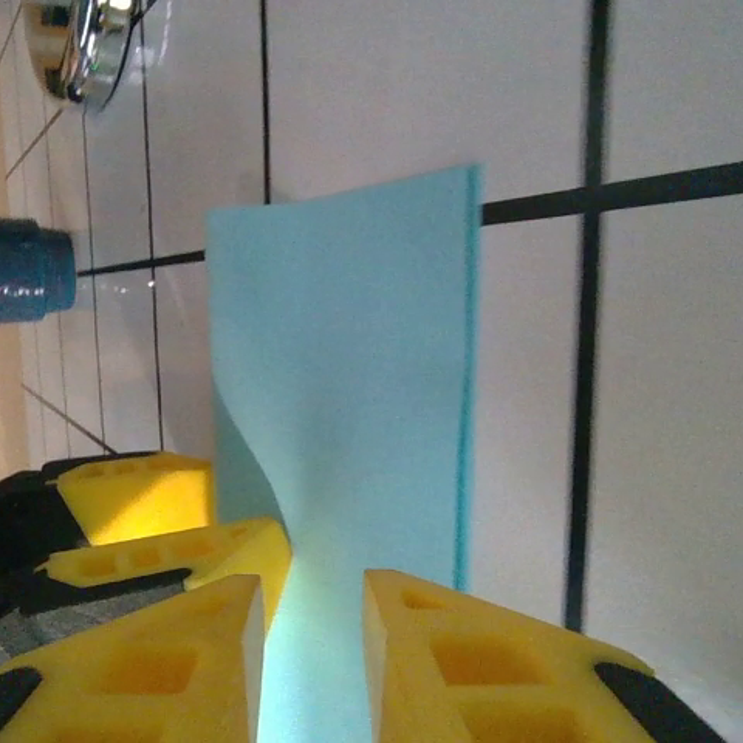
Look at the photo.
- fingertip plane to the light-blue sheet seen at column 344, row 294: 74 mm
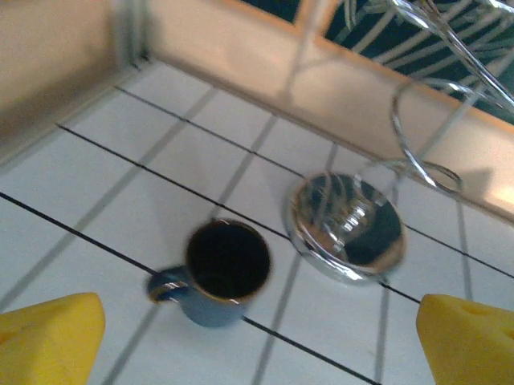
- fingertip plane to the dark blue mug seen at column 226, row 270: 151 mm
